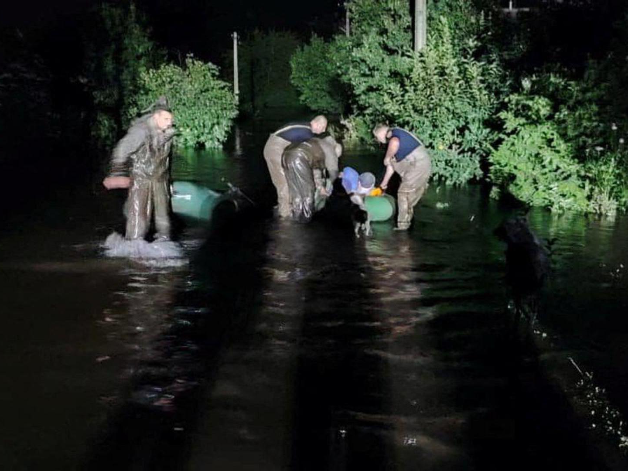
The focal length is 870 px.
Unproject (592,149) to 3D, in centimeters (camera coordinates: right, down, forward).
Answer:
(429, -132, 1332)

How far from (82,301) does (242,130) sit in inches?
1194

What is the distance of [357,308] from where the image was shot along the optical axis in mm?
8148

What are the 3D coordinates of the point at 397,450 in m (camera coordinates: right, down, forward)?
(0.49, 1.26, 5.08)

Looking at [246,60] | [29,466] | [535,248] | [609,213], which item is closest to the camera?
[29,466]

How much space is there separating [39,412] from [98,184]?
1264 centimetres

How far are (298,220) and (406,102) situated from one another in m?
5.27

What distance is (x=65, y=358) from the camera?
21.9ft

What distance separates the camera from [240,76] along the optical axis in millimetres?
63888

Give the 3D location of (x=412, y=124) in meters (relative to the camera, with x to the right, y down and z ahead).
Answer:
(1.96, -2.20, 17.27)

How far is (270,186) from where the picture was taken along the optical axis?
17765 mm

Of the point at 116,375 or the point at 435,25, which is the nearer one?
the point at 116,375

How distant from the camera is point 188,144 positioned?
27869mm

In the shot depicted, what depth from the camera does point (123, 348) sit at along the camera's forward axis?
693 centimetres

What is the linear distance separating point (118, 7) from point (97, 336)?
23.4m

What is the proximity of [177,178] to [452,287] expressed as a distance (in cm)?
1148

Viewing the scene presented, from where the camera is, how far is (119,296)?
853cm

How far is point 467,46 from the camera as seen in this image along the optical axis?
17.3 metres

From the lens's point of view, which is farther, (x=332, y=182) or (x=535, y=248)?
(x=332, y=182)

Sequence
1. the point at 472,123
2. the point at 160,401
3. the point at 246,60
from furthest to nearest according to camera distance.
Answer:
the point at 246,60, the point at 472,123, the point at 160,401

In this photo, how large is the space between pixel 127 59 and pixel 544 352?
78.2 feet

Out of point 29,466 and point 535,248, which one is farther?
point 535,248

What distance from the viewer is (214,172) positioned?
20.5m
